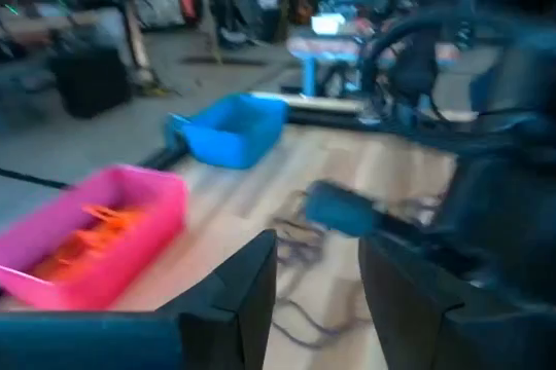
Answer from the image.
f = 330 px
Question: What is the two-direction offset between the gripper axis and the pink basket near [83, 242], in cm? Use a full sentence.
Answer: In the gripper's own frame, pointing the fingers straight at the pink basket near [83, 242] calls for a shift of 25.2 cm to the left and 13.5 cm down.

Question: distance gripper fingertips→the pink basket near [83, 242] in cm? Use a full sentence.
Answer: The gap between the jaw tips and the pink basket near [83, 242] is about 37.4 cm.

